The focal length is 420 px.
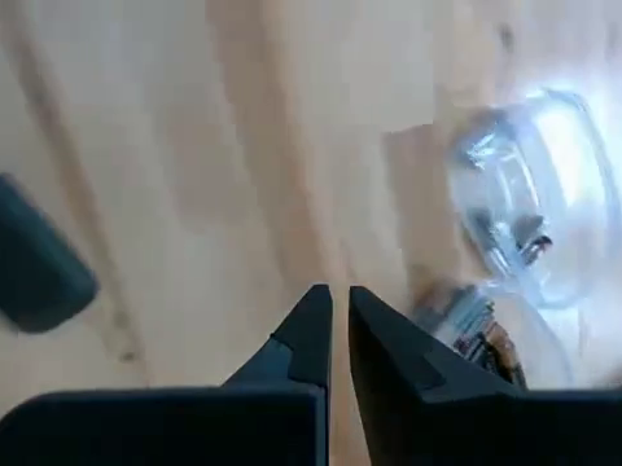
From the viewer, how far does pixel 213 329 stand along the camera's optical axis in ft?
0.81

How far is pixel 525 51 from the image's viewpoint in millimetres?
314

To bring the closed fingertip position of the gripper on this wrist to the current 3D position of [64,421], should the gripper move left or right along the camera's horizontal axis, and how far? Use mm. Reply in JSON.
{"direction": "left", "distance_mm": 31}

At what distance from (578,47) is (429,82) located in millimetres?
154

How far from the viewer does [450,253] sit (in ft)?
1.03

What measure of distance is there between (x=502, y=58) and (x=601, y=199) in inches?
6.91

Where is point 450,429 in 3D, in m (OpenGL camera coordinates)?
(0.016, -0.022, -0.047)

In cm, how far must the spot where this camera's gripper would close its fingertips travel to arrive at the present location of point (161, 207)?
15.0

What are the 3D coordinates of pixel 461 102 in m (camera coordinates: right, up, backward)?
(0.106, 0.092, -0.297)

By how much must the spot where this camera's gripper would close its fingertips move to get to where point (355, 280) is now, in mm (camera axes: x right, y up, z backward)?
(20, -13, -175)

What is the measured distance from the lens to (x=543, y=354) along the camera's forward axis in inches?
15.06

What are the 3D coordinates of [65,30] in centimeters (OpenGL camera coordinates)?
(-11.4, 9.4, -19.4)

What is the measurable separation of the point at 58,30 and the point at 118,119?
0.149 ft

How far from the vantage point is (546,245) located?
35.9 cm

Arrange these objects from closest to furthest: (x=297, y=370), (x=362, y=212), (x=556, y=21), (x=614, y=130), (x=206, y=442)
(x=206, y=442), (x=297, y=370), (x=362, y=212), (x=556, y=21), (x=614, y=130)

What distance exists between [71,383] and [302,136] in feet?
0.61

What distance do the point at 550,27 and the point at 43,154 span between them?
354mm

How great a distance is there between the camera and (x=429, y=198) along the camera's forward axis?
299mm

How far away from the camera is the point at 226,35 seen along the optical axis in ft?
0.73

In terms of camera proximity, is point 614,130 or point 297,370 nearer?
point 297,370

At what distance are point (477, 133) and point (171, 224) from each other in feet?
0.73

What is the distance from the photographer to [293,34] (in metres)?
0.24

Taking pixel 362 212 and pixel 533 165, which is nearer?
pixel 362 212

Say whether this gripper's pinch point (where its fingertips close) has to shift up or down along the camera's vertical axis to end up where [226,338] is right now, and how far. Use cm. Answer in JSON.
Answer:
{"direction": "down", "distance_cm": 4.4}

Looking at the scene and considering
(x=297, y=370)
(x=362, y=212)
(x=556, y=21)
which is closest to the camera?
(x=297, y=370)

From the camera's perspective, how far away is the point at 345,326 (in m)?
0.10

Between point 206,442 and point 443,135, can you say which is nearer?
point 206,442
